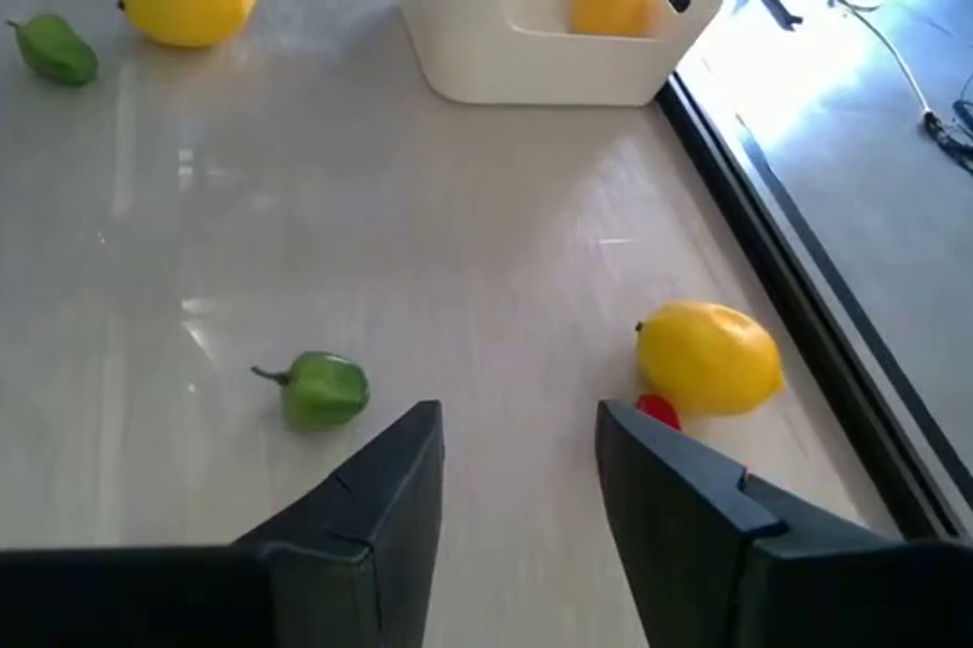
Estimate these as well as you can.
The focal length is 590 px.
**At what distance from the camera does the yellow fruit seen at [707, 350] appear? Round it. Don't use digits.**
Twenty-seven centimetres

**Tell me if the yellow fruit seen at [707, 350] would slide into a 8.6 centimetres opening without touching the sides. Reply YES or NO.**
YES

